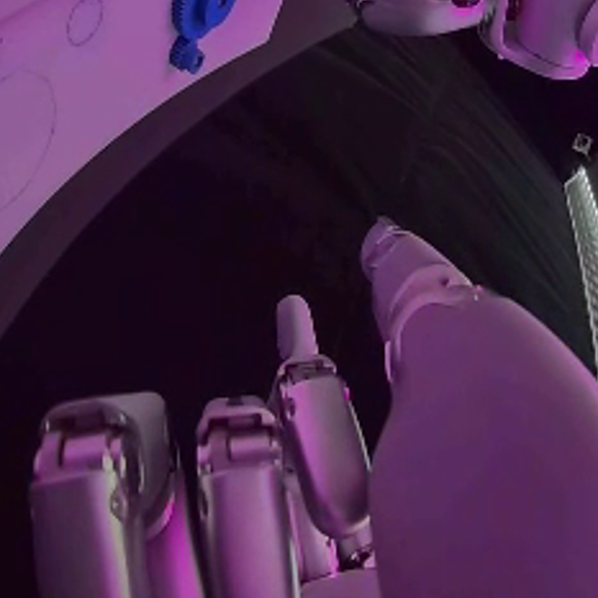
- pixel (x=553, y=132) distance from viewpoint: 214.0 centimetres
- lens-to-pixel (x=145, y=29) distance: 20.6 centimetres
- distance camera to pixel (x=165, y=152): 36.5 centimetres
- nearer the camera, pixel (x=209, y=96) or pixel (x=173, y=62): pixel (x=173, y=62)
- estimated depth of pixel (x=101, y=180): 28.4 centimetres
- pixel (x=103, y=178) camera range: 28.6 centimetres
